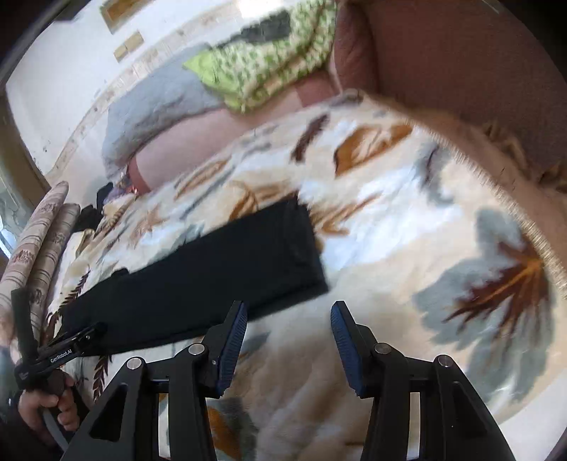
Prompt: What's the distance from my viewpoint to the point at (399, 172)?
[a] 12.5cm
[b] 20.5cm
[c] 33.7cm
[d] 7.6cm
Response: [b]

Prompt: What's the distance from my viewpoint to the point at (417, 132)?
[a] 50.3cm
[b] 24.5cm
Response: [b]

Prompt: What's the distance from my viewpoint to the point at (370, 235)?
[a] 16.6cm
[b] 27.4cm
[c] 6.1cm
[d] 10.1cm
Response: [a]

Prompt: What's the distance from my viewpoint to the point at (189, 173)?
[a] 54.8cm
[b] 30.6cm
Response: [a]

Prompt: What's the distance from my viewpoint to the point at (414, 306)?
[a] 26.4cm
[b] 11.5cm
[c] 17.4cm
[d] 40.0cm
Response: [b]

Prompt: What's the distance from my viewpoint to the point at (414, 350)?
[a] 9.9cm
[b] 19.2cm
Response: [a]

